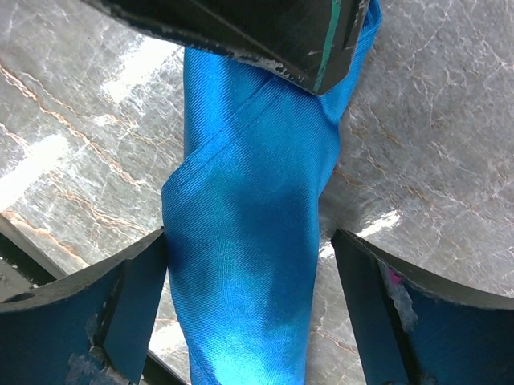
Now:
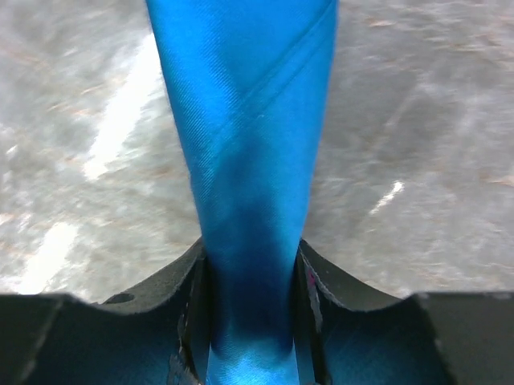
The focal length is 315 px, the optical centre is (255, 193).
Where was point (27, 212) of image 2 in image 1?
[135, 122]
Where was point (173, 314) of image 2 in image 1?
on the gripper
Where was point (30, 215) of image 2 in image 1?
[137, 125]
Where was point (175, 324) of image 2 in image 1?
on the gripper
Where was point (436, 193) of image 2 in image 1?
out of view
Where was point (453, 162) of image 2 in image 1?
out of view
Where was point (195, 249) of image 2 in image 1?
on the gripper
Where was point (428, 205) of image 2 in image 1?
out of view
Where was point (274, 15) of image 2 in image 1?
out of view
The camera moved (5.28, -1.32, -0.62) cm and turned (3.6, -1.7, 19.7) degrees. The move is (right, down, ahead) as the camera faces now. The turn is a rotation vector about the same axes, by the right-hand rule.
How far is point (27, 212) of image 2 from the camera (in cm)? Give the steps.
In image 1: (135, 122)
Lens distortion: small
Without the rotation = (135, 122) rotated by (-3.6, 1.7, -19.7) degrees = (133, 185)
Parallax in x = 133 − 27 = 106 px
Pixels from centre = 133 − 255 = -122 px
Depth = (focal length × move right − pixels from centre × move ahead) ÷ parallax = (315 × 5.28 − (-122) × (-0.62)) ÷ 106 = (1663.2 − 75.64) ÷ 106 = 1587.56 ÷ 106 = 15.0 cm
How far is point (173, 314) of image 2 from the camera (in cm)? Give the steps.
In image 1: it moves with the camera, so can't triangulate
Depth by eye ≈ 6.5 cm
